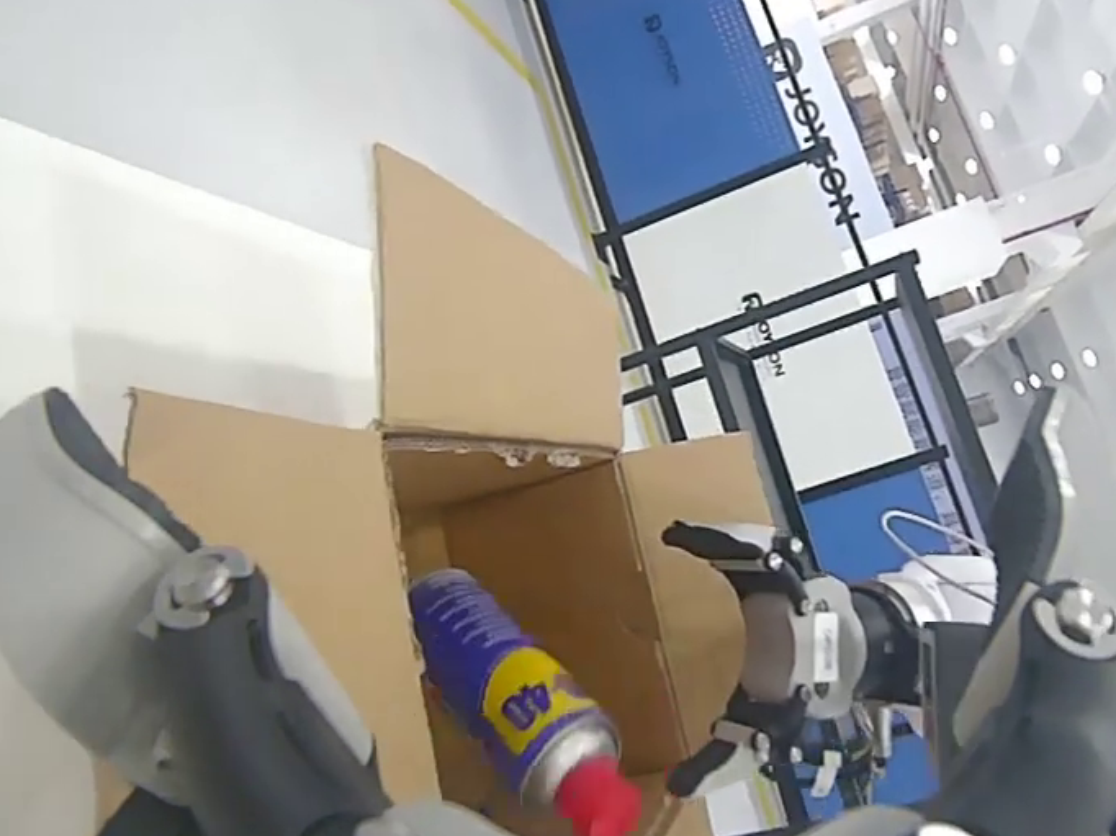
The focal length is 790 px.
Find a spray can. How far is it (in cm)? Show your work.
Location: (547, 740)
Endpoints: (483, 742), (565, 669)
Size in the image = √((565 - 483)² + (742 - 669)²) = 110 px
Physical size ≈ 5.4 cm
Depth = focal length · physical size / size in the image = 790 · 5.4 / 110 = 38.8 cm
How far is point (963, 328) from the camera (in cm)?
602.0
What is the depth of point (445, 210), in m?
0.362
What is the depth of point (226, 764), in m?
0.066
